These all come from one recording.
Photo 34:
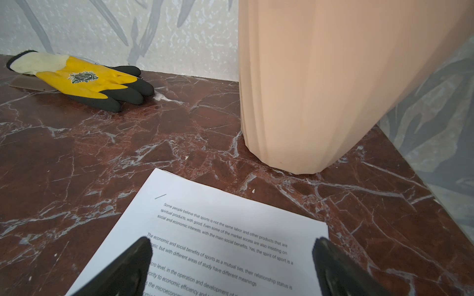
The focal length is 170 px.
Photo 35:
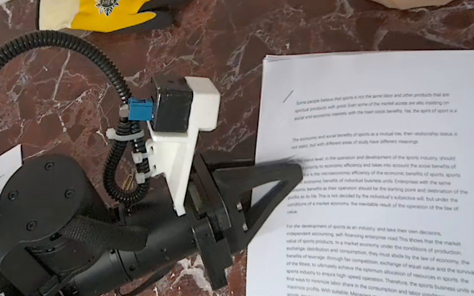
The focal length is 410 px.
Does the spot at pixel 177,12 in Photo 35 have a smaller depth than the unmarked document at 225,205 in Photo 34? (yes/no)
No

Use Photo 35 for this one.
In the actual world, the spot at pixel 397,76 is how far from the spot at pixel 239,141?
Approximately 16.9 cm

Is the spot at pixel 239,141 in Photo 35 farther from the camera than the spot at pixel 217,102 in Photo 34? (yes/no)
Yes

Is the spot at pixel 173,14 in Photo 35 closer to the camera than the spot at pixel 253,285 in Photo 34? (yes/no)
No

